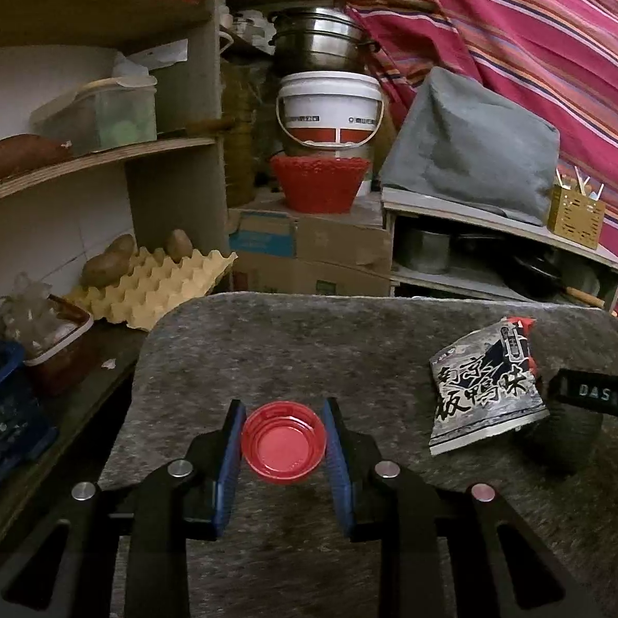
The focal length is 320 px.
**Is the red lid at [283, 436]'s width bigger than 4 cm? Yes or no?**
No

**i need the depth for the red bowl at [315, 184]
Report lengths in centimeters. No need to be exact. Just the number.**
65

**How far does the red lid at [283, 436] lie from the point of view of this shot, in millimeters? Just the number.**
108

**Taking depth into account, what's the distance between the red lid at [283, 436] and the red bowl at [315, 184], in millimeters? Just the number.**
653

